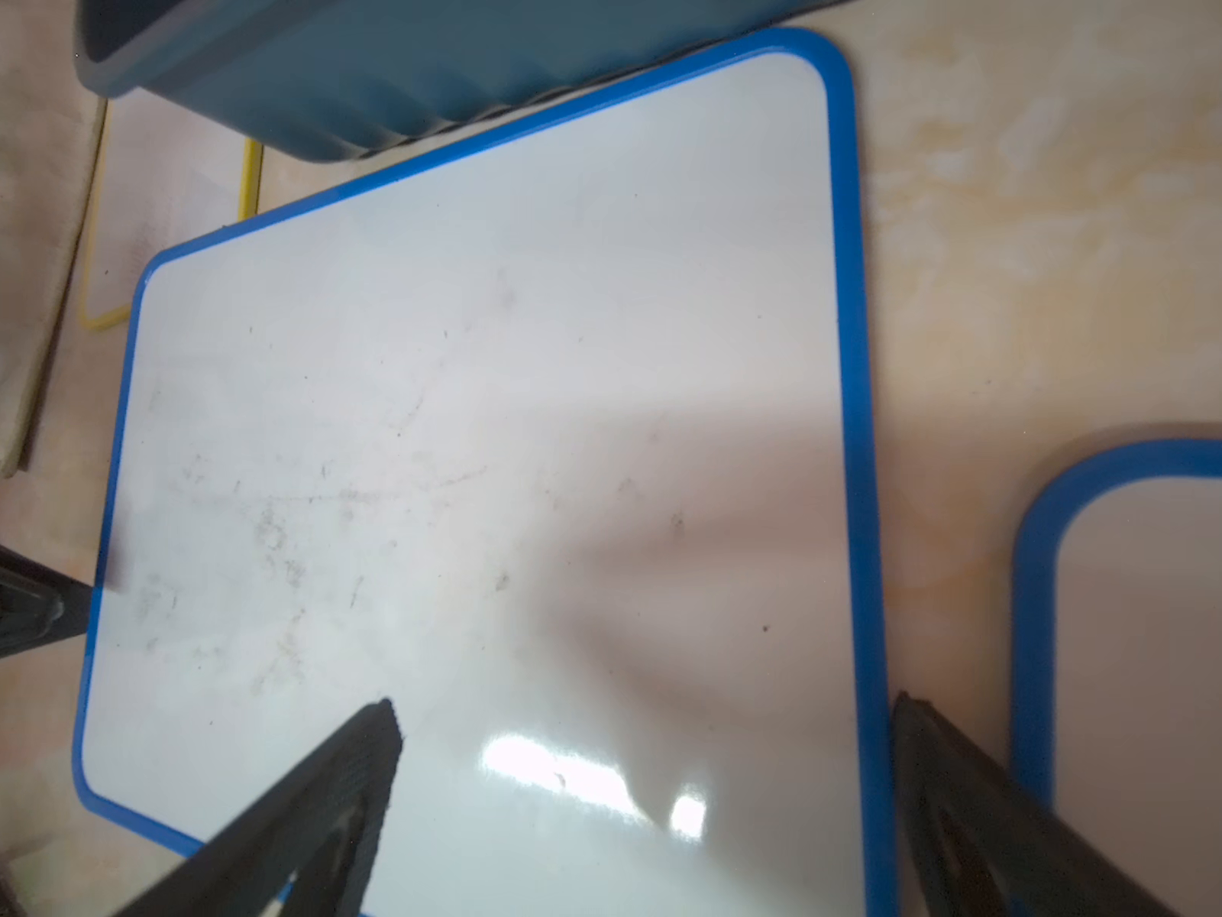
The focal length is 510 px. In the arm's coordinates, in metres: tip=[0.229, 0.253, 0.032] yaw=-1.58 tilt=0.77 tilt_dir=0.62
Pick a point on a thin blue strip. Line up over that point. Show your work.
Thin blue strip: pixel (797, 43)
Going straight down, the gripper lands at: (691, 700)
Gap right in the picture ~ 0.030 m
Gap up in the picture ~ 0.142 m
Picture right, in the arm's axes = (cos(yaw), sin(yaw)) = (cos(-1.58), sin(-1.58)) = (-0.009, -1.000)
Picture up, in the arm's axes = (-sin(yaw), cos(yaw)) = (1.000, -0.009)
Move = gap right * picture right + gap up * picture up = 0.030 * (-0.009, -1.000) + 0.142 * (1.000, -0.009) = (0.142, -0.031) m
Target = tip + move = (0.229, 0.253) + (0.142, -0.031) = (0.371, 0.222) m
Length of the move = sqrt(0.142**2 + (-0.031)**2) = 0.145 m
Lined up already (within 0.02 m)? 0.145 >= 0.02, so no
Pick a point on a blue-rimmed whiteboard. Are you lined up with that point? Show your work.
Blue-rimmed whiteboard: pixel (492, 482)
Going straight down, the gripper lands at: (691, 700)
Gap right in the picture ~ -0.060 m
Gap up in the picture ~ 0.048 m
Picture right, in the arm's axes = (cos(yaw), sin(yaw)) = (cos(-1.58), sin(-1.58)) = (-0.009, -1.000)
Picture up, in the arm's axes = (-sin(yaw), cos(yaw)) = (1.000, -0.009)
Move = gap right * picture right + gap up * picture up = -0.060 * (-0.009, -1.000) + 0.048 * (1.000, -0.009) = (0.049, 0.060) m
Target = tip + move = (0.229, 0.253) + (0.049, 0.060) = (0.278, 0.313) m
Length of the move = sqrt(0.049**2 + 0.060**2) = 0.077 m
Lined up (within 0.02 m)? 0.077 >= 0.02, so no
